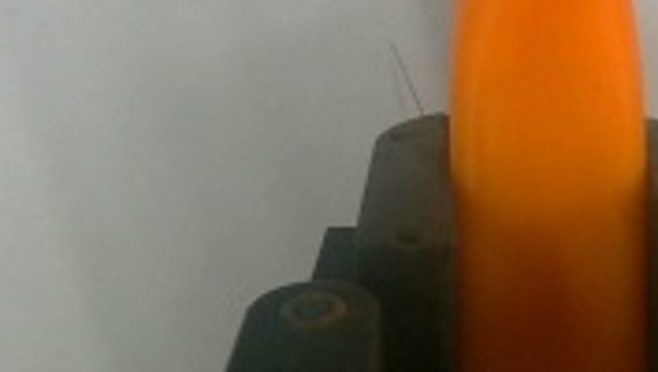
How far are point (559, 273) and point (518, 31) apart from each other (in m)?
0.025

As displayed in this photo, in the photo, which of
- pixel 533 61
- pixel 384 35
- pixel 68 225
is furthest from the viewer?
pixel 68 225

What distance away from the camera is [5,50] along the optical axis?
0.180 meters

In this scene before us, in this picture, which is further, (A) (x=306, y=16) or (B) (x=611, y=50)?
(A) (x=306, y=16)

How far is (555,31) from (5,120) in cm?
13.8

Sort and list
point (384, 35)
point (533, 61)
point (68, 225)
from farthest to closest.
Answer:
point (68, 225)
point (384, 35)
point (533, 61)

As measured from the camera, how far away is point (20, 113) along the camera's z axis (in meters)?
0.181

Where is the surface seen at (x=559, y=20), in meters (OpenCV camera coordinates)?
(0.022, -0.016, 0.074)

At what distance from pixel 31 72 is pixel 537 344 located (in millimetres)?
134

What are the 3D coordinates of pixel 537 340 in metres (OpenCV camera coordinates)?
(0.021, 0.016, 0.081)

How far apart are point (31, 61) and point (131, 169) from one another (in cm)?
3.0

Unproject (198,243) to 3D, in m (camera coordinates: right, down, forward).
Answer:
(-0.026, 0.012, 0.173)

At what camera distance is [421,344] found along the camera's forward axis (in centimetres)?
7.5

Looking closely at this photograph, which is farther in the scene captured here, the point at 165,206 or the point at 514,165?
the point at 165,206

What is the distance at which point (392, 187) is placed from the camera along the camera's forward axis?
86 millimetres

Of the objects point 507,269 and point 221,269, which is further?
point 221,269

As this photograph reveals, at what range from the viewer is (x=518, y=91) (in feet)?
0.250

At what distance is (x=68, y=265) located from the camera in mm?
181

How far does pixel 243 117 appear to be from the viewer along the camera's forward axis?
0.553 feet

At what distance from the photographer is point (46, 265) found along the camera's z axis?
0.182m

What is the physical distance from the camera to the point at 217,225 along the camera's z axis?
0.172 metres

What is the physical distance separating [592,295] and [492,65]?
2.6cm

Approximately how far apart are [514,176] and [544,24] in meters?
0.015
